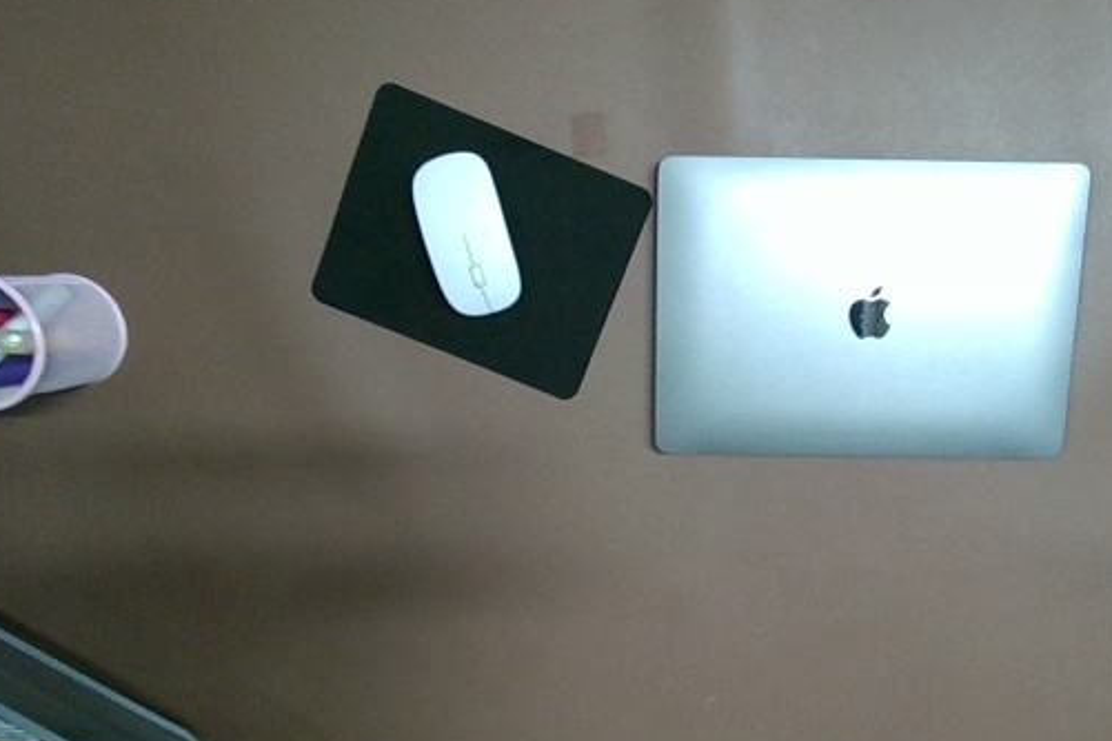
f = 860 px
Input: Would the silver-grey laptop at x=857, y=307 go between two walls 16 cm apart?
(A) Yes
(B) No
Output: (B) No
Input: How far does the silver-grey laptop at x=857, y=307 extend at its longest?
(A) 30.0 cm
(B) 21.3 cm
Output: (A) 30.0 cm
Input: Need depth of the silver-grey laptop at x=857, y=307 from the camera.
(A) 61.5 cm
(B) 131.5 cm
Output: (A) 61.5 cm
